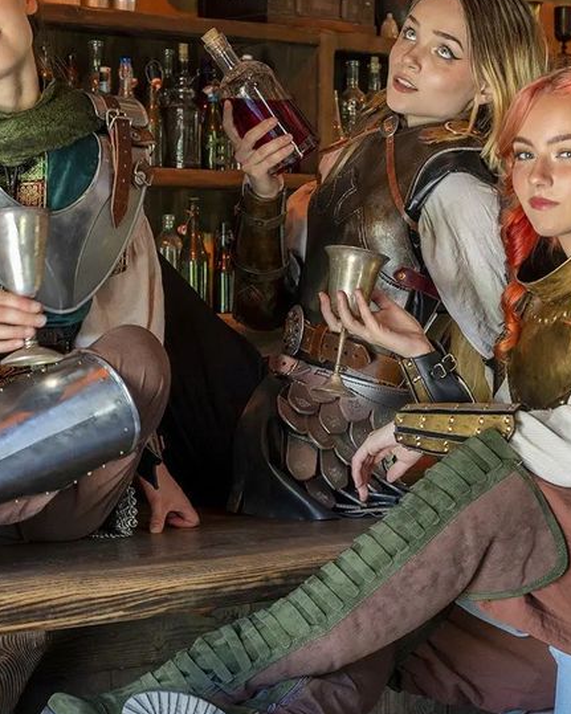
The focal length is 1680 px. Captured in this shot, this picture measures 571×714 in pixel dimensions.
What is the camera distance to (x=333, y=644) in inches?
81.7

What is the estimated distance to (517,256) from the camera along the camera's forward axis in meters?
2.60

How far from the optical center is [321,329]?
8.97ft

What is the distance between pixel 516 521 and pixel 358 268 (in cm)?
46

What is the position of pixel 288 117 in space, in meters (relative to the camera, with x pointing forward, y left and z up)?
(2.73, 0.00, 0.39)

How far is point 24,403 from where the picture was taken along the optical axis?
6.99ft

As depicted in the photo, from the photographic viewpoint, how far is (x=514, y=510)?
2.20m

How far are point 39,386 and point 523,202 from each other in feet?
2.57

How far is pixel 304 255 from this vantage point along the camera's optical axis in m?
2.95

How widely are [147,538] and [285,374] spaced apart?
447 mm

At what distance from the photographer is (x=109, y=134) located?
104 inches

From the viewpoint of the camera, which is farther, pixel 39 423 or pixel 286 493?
pixel 286 493

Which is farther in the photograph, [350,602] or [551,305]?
[551,305]

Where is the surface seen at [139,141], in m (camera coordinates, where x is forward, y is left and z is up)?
(2.66, 0.23, 0.34)

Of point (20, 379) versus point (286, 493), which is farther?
point (286, 493)

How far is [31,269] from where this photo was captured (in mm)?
2139

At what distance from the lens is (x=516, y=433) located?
2260mm

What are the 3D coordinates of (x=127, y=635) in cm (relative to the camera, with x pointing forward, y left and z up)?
(238, 22, -39)

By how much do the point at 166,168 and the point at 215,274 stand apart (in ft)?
1.44

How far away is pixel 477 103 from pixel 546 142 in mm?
334

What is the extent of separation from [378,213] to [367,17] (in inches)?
75.3
